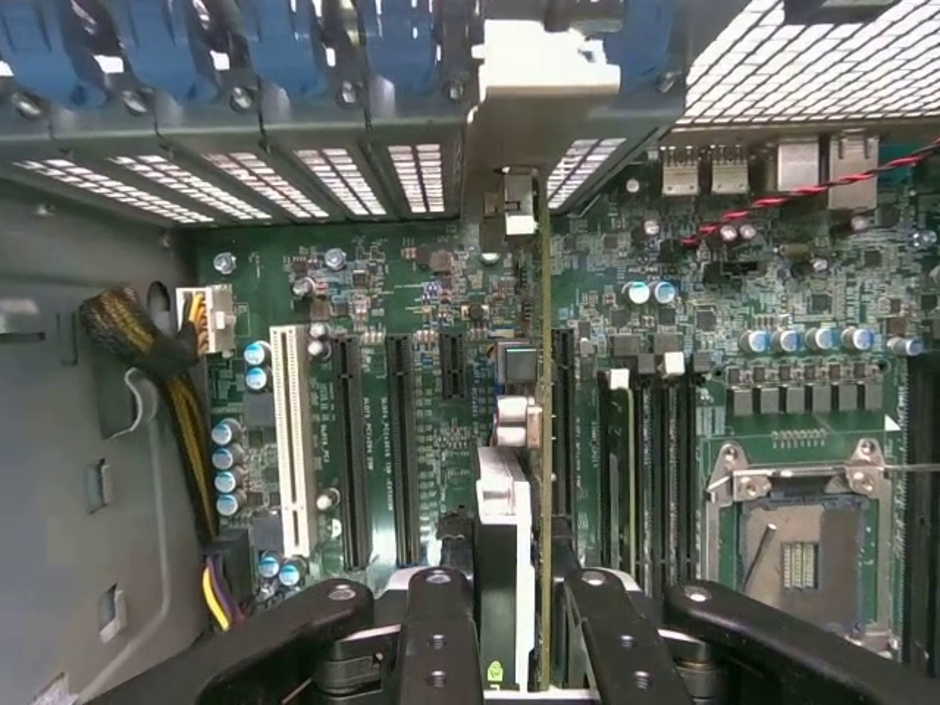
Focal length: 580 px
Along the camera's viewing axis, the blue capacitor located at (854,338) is 0.218 metres out.
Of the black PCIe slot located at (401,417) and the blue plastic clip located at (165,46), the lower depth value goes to the blue plastic clip.
